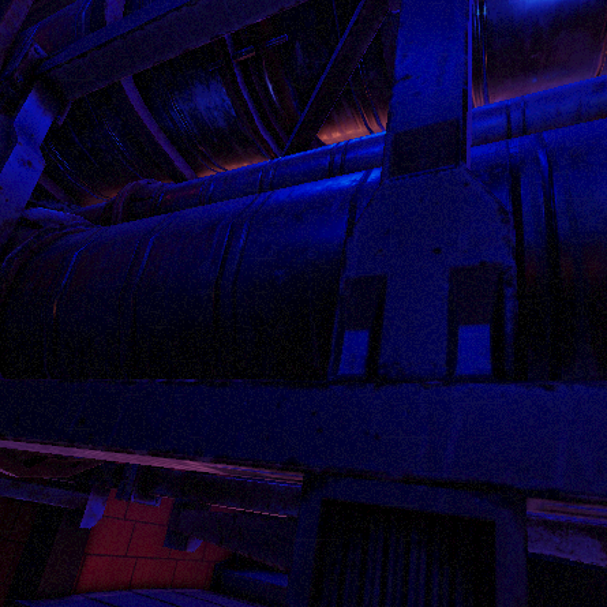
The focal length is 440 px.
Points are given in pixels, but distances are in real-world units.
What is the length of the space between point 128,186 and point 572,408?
3.58 metres

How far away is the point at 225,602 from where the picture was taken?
248 inches

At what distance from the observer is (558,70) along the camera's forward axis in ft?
9.57

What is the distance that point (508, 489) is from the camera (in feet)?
2.27

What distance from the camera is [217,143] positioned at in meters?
3.73

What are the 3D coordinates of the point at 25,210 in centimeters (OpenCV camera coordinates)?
(-171, -55, 270)

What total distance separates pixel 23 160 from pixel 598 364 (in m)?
2.78

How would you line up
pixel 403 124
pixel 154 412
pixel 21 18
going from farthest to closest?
pixel 21 18 > pixel 403 124 > pixel 154 412

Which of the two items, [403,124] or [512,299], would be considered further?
[403,124]

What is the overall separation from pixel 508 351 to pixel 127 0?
12.9 ft

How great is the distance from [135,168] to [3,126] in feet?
4.38

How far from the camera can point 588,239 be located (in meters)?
1.16

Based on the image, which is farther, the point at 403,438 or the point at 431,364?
the point at 431,364

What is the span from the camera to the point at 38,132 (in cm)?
273

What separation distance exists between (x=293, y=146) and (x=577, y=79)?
6.03 ft

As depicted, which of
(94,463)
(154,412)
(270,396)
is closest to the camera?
(270,396)

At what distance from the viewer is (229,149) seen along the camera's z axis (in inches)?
149

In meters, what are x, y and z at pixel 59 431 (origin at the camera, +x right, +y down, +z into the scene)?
(-0.68, 0.36, 1.16)

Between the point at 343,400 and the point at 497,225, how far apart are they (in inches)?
19.9

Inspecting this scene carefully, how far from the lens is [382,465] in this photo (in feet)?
2.57

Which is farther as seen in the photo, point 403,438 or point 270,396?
point 270,396

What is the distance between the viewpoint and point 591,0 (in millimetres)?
2576

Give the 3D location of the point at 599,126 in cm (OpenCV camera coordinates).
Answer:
(89, -52, 144)
